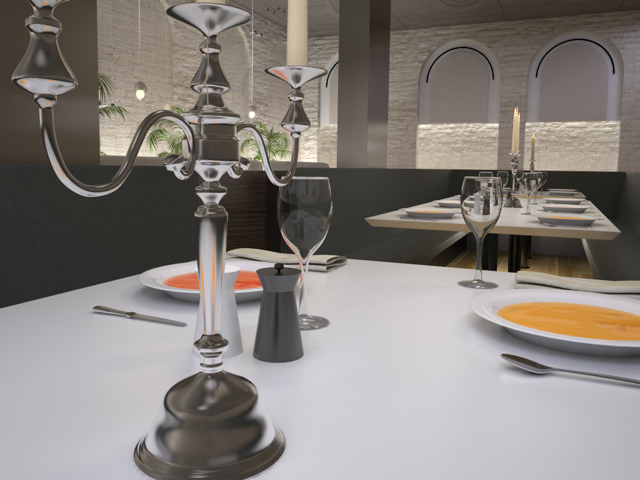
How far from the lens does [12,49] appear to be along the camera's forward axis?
6.23 ft

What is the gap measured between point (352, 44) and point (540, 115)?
656cm

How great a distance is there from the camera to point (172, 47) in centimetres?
814

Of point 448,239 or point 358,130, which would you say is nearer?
point 448,239

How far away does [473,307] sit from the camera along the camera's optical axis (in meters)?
0.85

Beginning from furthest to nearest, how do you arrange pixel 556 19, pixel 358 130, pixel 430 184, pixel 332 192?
pixel 556 19 → pixel 430 184 → pixel 358 130 → pixel 332 192

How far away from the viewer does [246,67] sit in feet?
33.0

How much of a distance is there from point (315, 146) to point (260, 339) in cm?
1191

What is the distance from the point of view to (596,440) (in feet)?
1.66

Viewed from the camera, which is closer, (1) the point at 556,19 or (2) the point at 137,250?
(2) the point at 137,250

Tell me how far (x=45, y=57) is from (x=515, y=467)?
0.46 m

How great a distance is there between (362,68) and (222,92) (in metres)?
5.14

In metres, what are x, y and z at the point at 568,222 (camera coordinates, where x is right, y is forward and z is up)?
(1.11, 2.47, -0.02)

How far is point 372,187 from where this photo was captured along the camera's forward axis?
4.18m

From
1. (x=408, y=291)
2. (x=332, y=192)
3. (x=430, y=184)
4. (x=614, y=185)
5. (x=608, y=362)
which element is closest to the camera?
(x=608, y=362)

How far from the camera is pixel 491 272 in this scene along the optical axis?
132cm

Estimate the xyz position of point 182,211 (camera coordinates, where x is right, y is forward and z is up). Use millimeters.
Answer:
(-515, 2068, 20)

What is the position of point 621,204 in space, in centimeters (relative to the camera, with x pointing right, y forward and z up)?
(354, 650, 14)

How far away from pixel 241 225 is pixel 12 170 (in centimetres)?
142

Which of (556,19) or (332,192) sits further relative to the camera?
(556,19)

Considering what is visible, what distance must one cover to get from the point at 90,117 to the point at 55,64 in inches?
82.7

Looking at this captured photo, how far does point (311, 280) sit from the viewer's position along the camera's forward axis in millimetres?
1196

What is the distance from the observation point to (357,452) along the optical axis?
1.57 ft
